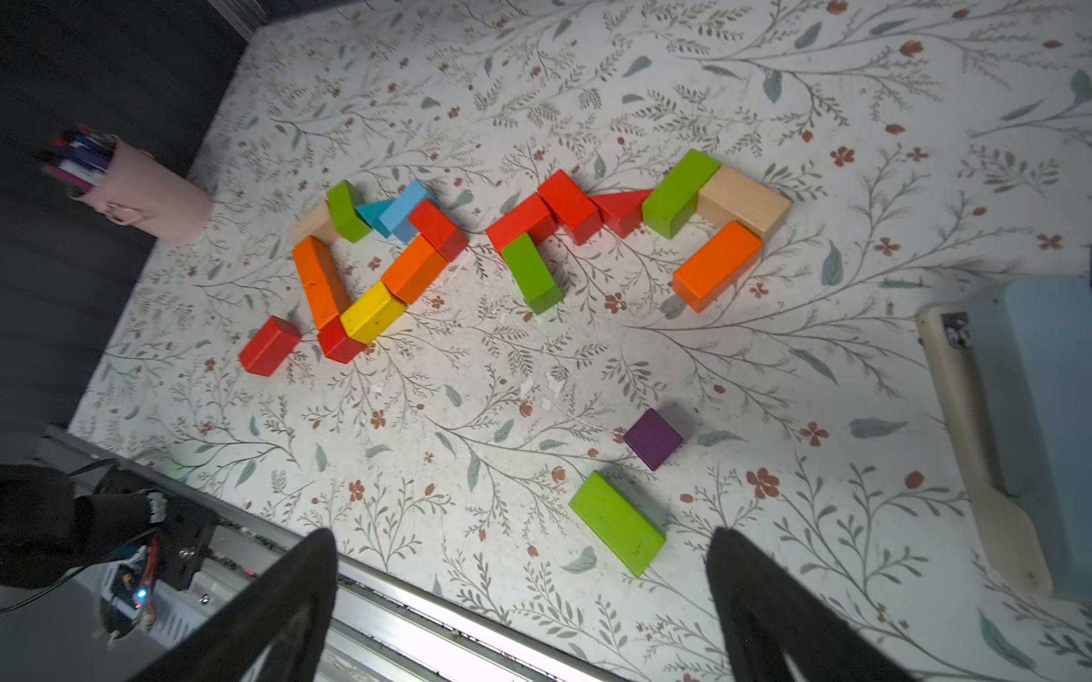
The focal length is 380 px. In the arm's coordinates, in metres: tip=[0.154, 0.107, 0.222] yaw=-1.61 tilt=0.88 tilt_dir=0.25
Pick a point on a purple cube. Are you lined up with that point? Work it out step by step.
Purple cube: at (654, 439)
Where the gripper would land if lowered vertically: (621, 515)
Gap right in the picture ≈ 0.026 m
Gap up in the picture ≈ 0.046 m
Picture right, in the arm's axes = (cos(yaw), sin(yaw)) = (cos(-1.61), sin(-1.61)) = (-0.039, -0.999)
Picture up, in the arm's axes = (-sin(yaw), cos(yaw)) = (0.999, -0.039)
Move = gap right × picture right + gap up × picture up = 0.026 × (-0.039, -0.999) + 0.046 × (0.999, -0.039) = (0.045, -0.028) m
New position = tip + move = (0.154, 0.107) + (0.045, -0.028) = (0.199, 0.079) m
Length of the move = √(0.045² + (-0.028)²) = 0.053 m
Lined up (within 0.02 m)? 0.053 ≥ 0.02, so no
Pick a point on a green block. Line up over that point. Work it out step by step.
Green block: at (616, 522)
Where the gripper would land if lowered vertically: (621, 515)
Gap right in the picture ≈ -0.004 m
Gap up in the picture ≈ -0.003 m
Picture right, in the arm's axes = (cos(yaw), sin(yaw)) = (cos(-1.61), sin(-1.61)) = (-0.039, -0.999)
Picture up, in the arm's axes = (-sin(yaw), cos(yaw)) = (0.999, -0.039)
Move = gap right × picture right + gap up × picture up = -0.004 × (-0.039, -0.999) + (-0.003) × (0.999, -0.039) = (-0.003, 0.004) m
New position = tip + move = (0.154, 0.107) + (-0.003, 0.004) = (0.151, 0.111) m
Length of the move = √((-0.003)² + 0.004²) = 0.005 m
Lined up to begin with (within 0.02 m)? 0.005 < 0.02, so yes
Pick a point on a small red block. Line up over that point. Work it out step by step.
Small red block: at (274, 339)
Where the gripper would land if lowered vertically: (621, 515)
Gap right in the picture ≈ -0.357 m
Gap up in the picture ≈ 0.157 m
Picture right, in the arm's axes = (cos(yaw), sin(yaw)) = (cos(-1.61), sin(-1.61)) = (-0.039, -0.999)
Picture up, in the arm's axes = (-sin(yaw), cos(yaw)) = (0.999, -0.039)
Move = gap right × picture right + gap up × picture up = -0.357 × (-0.039, -0.999) + 0.157 × (0.999, -0.039) = (0.171, 0.351) m
New position = tip + move = (0.154, 0.107) + (0.171, 0.351) = (0.325, 0.458) m
Length of the move = √(0.171² + 0.351²) = 0.390 m
Lined up to begin with (within 0.02 m)? 0.390 ≥ 0.02, so no
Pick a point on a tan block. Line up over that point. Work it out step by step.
Tan block: at (733, 197)
Where the gripper would land if lowered vertically: (621, 515)
Gap right in the picture ≈ 0.104 m
Gap up in the picture ≈ 0.213 m
Picture right, in the arm's axes = (cos(yaw), sin(yaw)) = (cos(-1.61), sin(-1.61)) = (-0.039, -0.999)
Picture up, in the arm's axes = (-sin(yaw), cos(yaw)) = (0.999, -0.039)
Move = gap right × picture right + gap up × picture up = 0.104 × (-0.039, -0.999) + 0.213 × (0.999, -0.039) = (0.209, -0.112) m
New position = tip + move = (0.154, 0.107) + (0.209, -0.112) = (0.363, -0.005) m
Length of the move = √(0.209² + (-0.112)²) = 0.237 m
Lined up to begin with (within 0.02 m)? 0.237 ≥ 0.02, so no
